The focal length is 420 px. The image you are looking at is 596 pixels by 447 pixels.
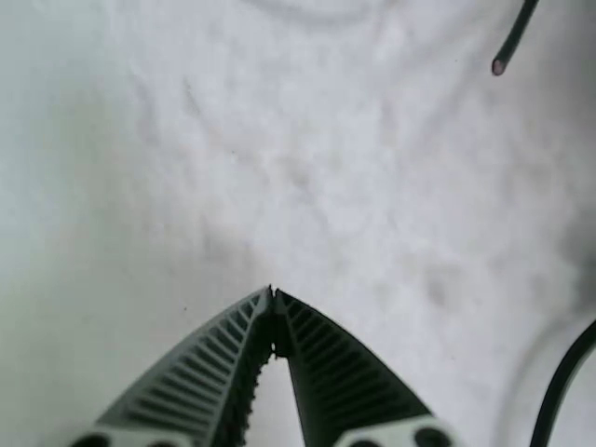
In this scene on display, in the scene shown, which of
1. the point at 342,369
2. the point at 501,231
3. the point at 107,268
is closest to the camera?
the point at 342,369

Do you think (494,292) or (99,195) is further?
(99,195)

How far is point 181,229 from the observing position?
6.53 inches

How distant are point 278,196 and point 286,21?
6.5cm

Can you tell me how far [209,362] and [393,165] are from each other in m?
0.094

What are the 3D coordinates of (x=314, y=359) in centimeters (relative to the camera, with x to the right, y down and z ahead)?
(0.4, 3.1, 9.7)

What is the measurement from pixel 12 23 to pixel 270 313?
17.6cm

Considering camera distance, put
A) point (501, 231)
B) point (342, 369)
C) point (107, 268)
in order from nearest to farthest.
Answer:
point (342, 369)
point (501, 231)
point (107, 268)

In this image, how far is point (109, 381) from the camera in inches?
6.74

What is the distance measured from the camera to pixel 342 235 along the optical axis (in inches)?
6.04

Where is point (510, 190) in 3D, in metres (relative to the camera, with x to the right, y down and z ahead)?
(0.071, -0.011, 0.142)

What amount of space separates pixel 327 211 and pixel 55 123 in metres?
0.121

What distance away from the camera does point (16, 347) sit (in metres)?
0.180

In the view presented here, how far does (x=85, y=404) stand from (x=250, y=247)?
0.096 metres

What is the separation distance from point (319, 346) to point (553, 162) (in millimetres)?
101

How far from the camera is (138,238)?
0.170 meters

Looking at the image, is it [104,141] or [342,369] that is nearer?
[342,369]

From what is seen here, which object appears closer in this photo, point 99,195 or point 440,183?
point 440,183

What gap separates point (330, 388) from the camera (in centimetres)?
8.9

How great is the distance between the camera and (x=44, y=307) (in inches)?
6.99

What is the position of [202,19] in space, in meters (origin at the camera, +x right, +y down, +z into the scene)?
(-0.037, -0.080, 0.165)

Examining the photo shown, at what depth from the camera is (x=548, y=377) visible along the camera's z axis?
139mm

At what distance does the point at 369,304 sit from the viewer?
0.496ft
